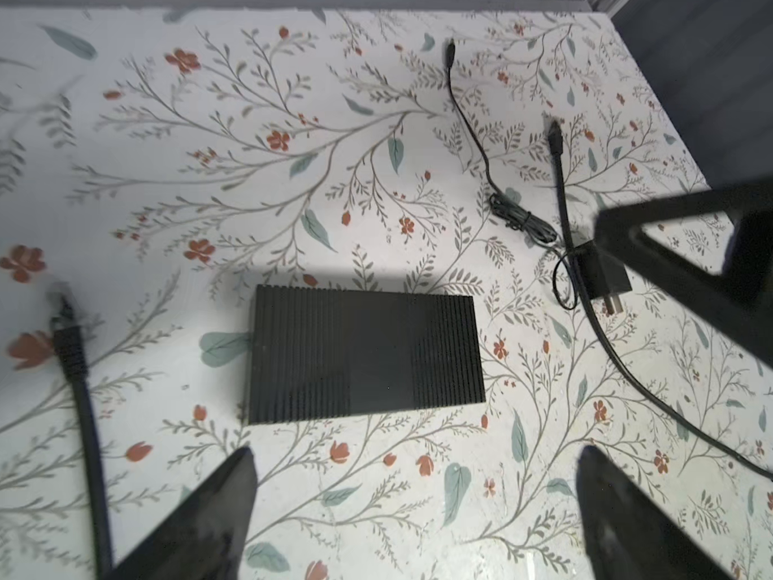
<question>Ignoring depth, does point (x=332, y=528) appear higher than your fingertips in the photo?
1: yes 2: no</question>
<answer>2</answer>
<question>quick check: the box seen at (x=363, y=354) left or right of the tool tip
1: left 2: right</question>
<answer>1</answer>
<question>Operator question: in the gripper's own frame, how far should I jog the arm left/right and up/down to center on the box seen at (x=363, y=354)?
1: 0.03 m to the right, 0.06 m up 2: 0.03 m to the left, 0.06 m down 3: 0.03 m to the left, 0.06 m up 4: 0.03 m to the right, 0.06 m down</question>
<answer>2</answer>
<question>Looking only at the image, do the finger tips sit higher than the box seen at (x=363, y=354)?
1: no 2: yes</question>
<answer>1</answer>
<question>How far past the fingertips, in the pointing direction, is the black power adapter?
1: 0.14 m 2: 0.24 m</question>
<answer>2</answer>
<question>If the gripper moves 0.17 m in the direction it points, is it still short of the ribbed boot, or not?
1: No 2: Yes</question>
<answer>1</answer>
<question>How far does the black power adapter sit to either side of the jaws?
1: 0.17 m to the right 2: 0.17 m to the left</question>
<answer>1</answer>
